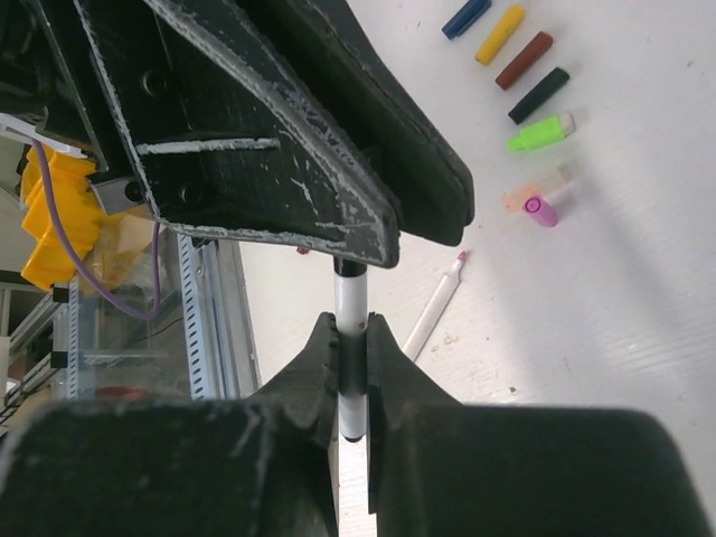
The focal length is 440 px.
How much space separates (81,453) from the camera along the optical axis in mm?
32

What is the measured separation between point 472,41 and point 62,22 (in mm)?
295

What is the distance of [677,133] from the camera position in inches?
9.34

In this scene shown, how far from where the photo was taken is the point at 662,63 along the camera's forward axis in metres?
0.247

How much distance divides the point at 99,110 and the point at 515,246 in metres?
0.241

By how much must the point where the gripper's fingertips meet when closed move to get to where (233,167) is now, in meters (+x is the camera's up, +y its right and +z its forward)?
(0.044, -0.031, -0.038)

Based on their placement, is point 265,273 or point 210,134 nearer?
point 210,134

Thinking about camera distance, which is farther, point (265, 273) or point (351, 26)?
point (265, 273)

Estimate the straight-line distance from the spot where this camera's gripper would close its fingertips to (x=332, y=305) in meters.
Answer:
0.230

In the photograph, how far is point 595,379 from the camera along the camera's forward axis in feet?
0.797

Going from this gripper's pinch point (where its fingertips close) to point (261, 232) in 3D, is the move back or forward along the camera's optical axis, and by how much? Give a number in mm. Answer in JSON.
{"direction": "back", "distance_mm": 41}

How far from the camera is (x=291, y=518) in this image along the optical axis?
0.146 feet

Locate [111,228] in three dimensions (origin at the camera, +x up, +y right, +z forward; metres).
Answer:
(0.076, -0.441, 0.767)

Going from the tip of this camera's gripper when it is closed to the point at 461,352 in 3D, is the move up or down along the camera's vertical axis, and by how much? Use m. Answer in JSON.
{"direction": "down", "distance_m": 0.038}

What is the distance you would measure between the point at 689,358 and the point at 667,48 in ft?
0.572

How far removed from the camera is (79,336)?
2.451 feet

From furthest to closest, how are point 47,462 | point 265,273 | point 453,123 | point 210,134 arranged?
1. point 265,273
2. point 453,123
3. point 210,134
4. point 47,462

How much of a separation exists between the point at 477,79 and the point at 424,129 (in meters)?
0.266

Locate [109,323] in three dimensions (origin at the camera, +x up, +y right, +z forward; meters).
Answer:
(-0.086, -0.413, 0.712)

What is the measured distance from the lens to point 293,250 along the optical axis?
422 millimetres

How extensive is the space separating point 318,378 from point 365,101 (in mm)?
61

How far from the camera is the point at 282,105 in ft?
0.279

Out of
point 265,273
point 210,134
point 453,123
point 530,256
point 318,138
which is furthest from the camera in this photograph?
point 265,273

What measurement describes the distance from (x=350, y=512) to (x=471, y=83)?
0.339m

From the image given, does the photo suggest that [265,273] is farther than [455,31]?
Yes

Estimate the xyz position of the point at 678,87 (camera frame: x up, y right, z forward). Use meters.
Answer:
(0.102, 0.178, 0.240)

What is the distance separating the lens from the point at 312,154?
0.085 metres
